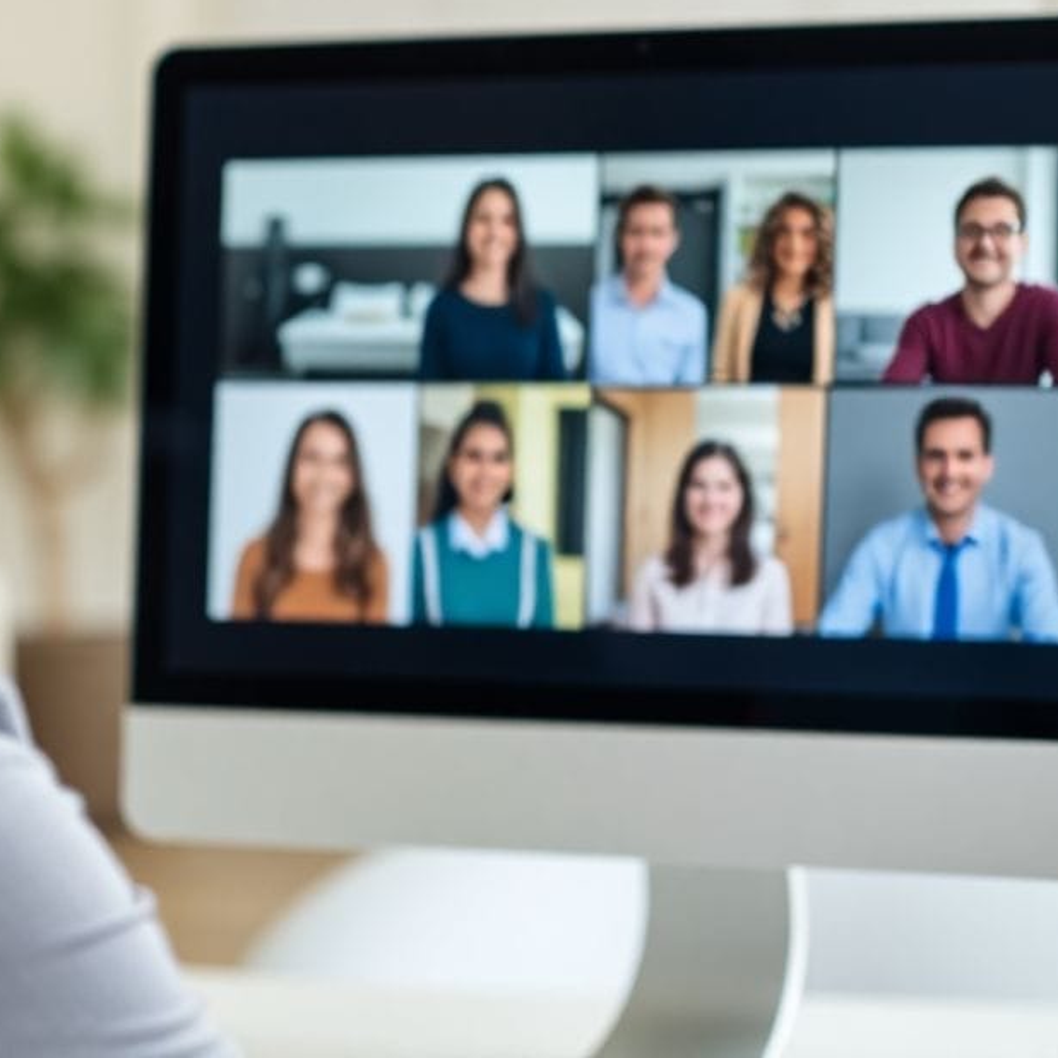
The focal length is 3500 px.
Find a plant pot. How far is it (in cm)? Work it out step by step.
Pixel: (77, 711)
Endpoints: (59, 635), (106, 831)
Size in the image = sqrt((106 - 59)^2 + (831 - 635)^2) = 202 px
True size: about 22.6 cm
Depth = focal length * true size / size in the image = 3500 * 22.6 / 202 = 391.6 cm
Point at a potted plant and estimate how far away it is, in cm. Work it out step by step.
Pixel: (48, 411)
Endpoints: (19, 115), (96, 812)
Size in the image = sqrt((96 - 19)^2 + (812 - 115)^2) = 701 px
True size: about 82.4 cm
Depth = focal length * true size / size in the image = 3500 * 82.4 / 701 = 411.4 cm
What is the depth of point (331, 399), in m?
1.70
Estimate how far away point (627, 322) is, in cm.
167.4
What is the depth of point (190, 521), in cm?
171.1
